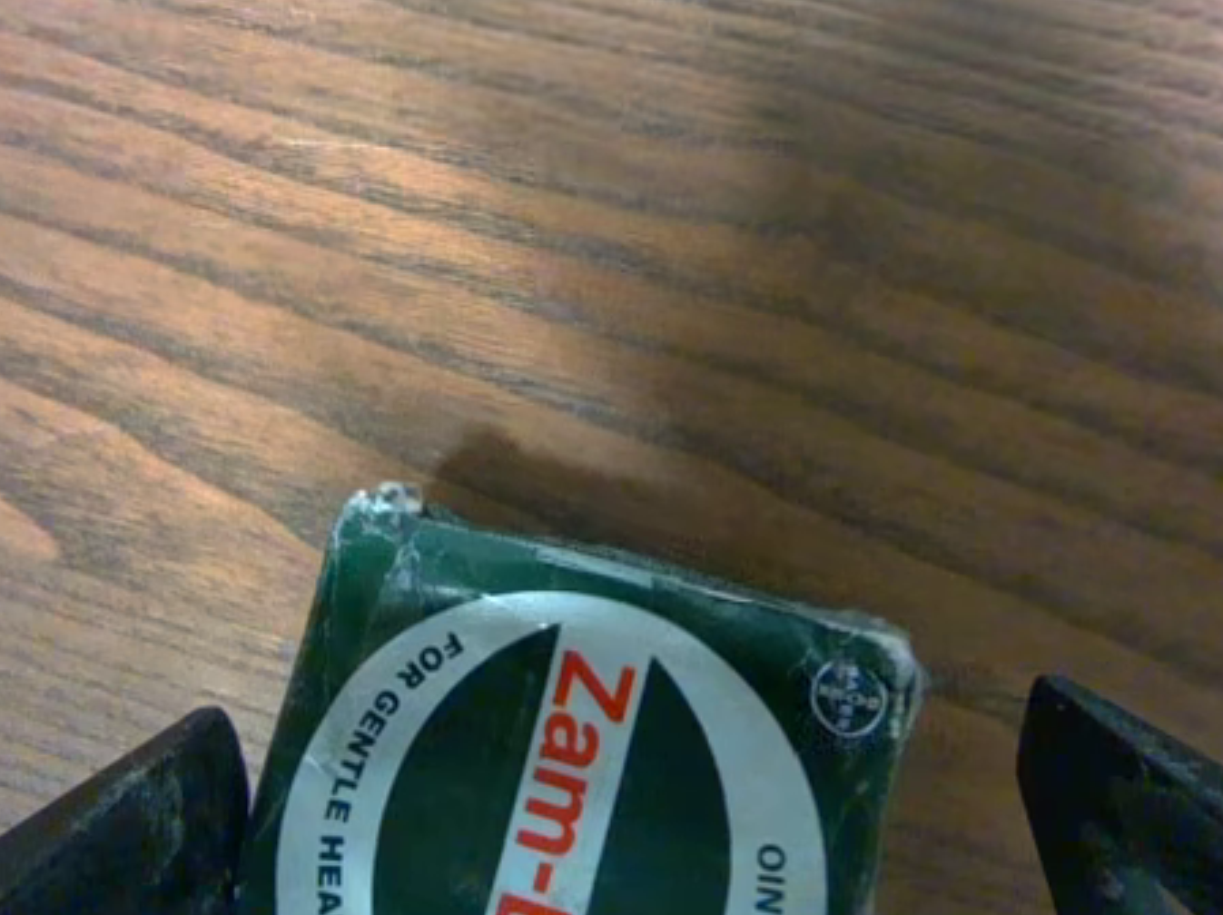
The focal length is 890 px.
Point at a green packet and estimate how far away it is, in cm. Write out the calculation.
Position in the image: (595, 733)
Endpoints: (283, 708), (879, 838)
Size in pixels = sqrt((879 - 283)^2 + (838 - 708)^2) = 610 px
Actual size: about 5.9 cm
Distance = focal length * actual size / size in pixels = 890 * 5.9 / 610 = 8.6 cm
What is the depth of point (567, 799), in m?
0.086
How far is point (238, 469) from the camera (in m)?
0.121
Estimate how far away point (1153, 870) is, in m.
0.066
